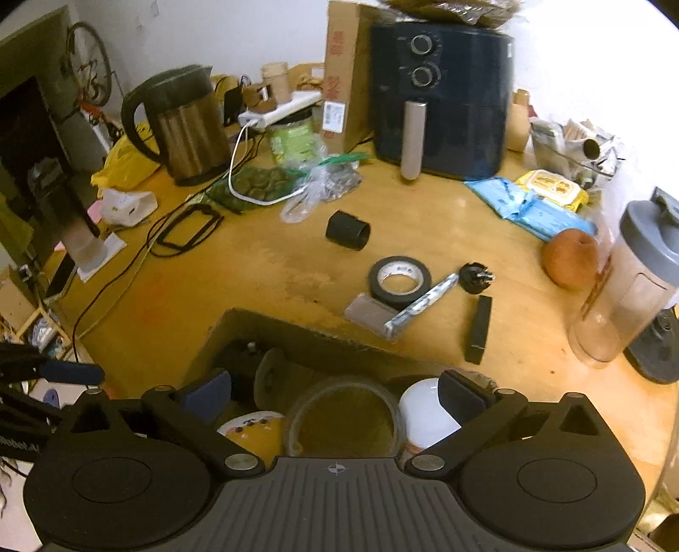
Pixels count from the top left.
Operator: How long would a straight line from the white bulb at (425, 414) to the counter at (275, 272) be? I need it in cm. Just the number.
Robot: 27.5
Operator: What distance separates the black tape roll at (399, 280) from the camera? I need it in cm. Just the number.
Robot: 38.2
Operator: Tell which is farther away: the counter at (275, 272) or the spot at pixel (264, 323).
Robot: counter at (275, 272)
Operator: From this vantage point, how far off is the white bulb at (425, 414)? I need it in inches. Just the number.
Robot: 8.2
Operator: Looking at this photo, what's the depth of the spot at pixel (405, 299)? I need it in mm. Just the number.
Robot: 340
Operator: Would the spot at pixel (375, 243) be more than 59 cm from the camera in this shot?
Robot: no
